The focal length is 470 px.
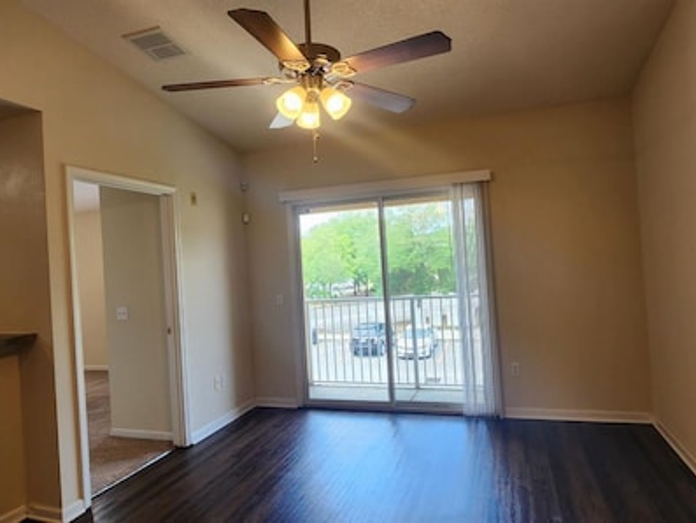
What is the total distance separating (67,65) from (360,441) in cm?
324

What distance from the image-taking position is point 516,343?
3973mm

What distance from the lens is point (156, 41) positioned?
2923mm

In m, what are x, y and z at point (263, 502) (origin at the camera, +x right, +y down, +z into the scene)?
(-0.50, 1.42, 2.76)

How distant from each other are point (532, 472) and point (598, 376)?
4.10 feet

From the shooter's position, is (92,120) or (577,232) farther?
(577,232)

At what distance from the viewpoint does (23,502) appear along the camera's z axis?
2728 mm

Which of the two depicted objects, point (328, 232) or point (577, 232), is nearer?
point (577, 232)

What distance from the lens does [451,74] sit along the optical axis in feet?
11.0

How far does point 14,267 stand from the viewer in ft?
8.86

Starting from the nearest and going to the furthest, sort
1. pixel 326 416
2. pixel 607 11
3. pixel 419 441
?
1. pixel 607 11
2. pixel 419 441
3. pixel 326 416

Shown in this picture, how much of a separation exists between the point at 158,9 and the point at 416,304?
3.03 meters

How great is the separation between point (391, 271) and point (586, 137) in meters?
1.94

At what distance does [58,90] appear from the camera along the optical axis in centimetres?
276

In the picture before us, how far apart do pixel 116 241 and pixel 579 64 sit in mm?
3762

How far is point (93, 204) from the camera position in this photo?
659 centimetres

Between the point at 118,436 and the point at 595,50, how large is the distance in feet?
15.2

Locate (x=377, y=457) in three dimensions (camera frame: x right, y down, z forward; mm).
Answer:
(206, 1376, 3315)

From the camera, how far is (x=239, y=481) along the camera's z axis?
3.04 metres

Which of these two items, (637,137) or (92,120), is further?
(637,137)

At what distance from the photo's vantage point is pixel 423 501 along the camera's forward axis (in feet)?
8.77

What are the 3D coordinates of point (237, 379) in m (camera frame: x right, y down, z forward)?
(-1.05, 1.12, 4.45)

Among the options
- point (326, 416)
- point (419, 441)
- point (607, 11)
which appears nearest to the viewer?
point (607, 11)
